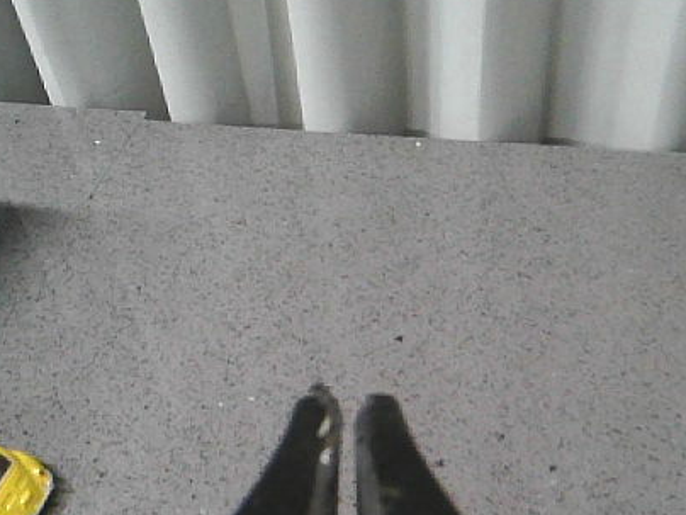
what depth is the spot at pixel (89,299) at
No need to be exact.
57cm
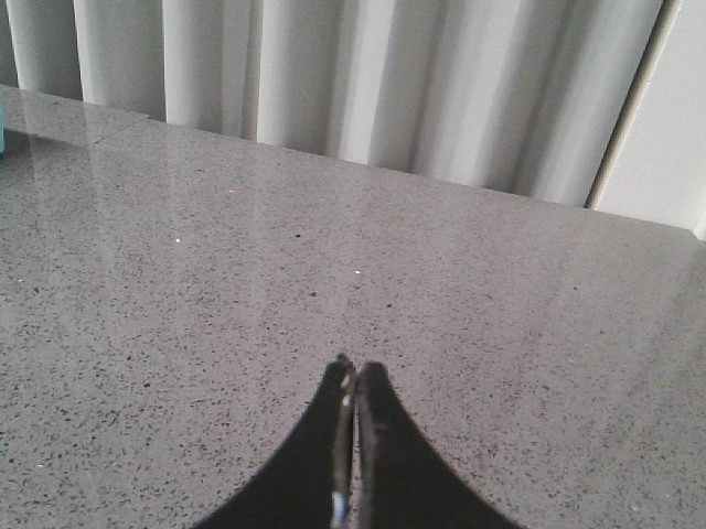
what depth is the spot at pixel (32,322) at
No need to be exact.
35cm
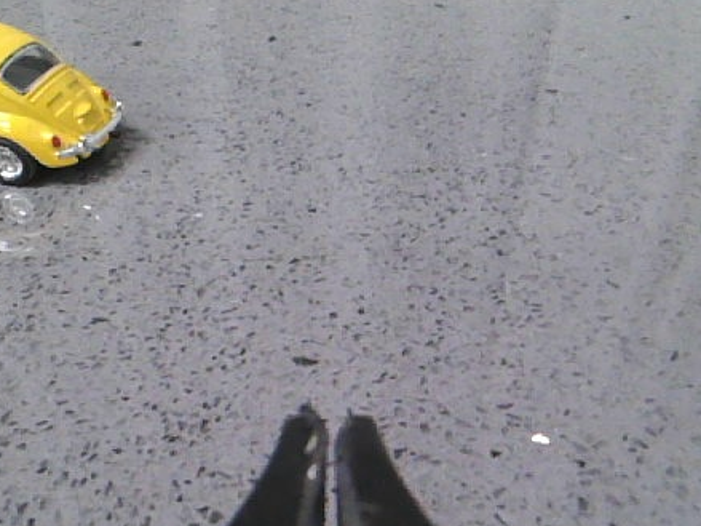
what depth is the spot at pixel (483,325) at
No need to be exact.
20cm
